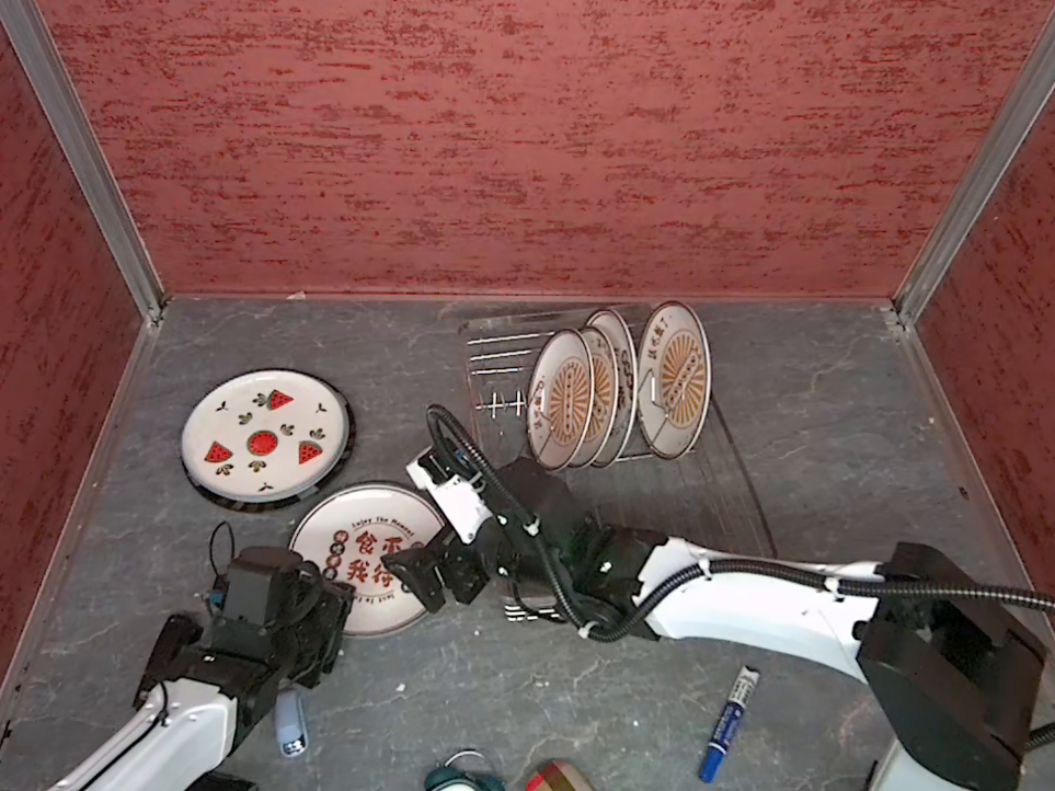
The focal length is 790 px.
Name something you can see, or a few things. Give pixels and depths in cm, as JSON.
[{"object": "watermelon pattern plate", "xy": [262, 435], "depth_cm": 104.2}, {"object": "dark striped rim plate", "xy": [262, 438], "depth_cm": 104.1}]
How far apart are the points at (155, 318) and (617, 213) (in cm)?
74.8
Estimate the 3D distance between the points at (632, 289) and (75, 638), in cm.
90.9
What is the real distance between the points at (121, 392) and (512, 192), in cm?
65.5
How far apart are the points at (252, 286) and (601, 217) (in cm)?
56.5
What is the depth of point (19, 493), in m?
0.938
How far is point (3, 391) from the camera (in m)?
0.902
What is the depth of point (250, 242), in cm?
120.8
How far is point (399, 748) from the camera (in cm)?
82.4
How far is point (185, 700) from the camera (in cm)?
59.1
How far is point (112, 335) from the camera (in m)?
1.174
